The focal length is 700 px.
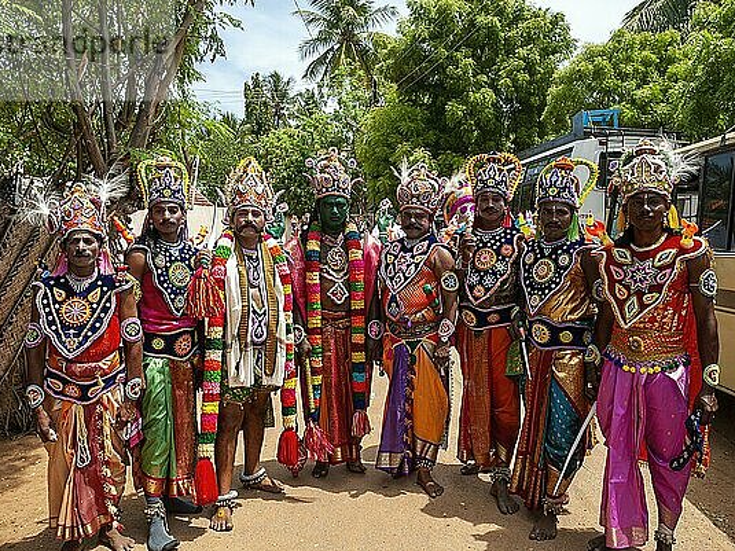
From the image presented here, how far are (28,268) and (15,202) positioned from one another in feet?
2.05

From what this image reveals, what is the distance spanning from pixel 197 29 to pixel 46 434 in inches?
203

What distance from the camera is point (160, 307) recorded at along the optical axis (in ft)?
13.6

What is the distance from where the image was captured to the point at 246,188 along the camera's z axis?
4453 mm

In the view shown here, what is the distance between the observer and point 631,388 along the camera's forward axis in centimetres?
377

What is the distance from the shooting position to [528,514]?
4509 mm

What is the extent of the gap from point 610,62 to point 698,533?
1283 cm

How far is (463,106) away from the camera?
17.2 meters

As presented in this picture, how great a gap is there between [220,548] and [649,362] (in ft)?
8.72

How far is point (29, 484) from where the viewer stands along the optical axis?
17.3 ft

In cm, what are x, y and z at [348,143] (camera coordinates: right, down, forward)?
(-70, -484, 2558)

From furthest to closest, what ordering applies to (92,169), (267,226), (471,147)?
(471,147)
(92,169)
(267,226)

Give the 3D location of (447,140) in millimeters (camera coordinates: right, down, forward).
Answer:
(2028, -3424, 17684)

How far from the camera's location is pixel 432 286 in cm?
486

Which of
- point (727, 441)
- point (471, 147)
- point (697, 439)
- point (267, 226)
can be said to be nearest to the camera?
point (697, 439)

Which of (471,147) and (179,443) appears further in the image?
(471,147)

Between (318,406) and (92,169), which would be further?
(92,169)

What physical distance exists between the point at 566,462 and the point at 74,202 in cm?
317

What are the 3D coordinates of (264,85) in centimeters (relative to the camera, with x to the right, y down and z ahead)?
(-672, -1237, 4560)

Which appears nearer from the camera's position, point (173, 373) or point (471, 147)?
point (173, 373)

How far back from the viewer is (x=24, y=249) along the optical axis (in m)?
6.48

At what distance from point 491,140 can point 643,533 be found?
1482cm

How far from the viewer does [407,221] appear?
4.96 metres
